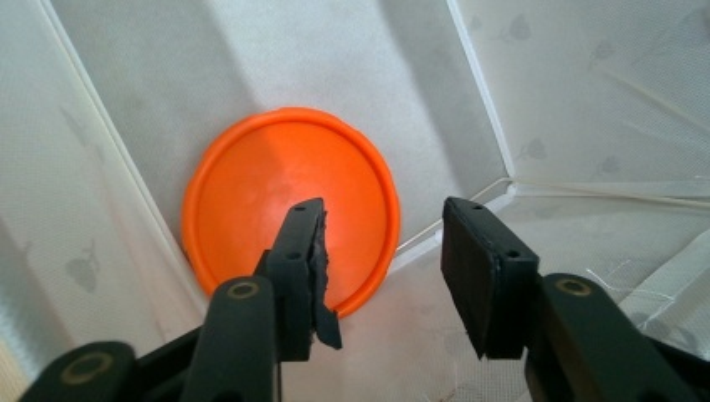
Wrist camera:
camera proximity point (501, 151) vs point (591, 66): point (591, 66)
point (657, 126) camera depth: 21 centimeters
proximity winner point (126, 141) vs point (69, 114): point (69, 114)
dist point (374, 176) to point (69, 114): 17 centimeters
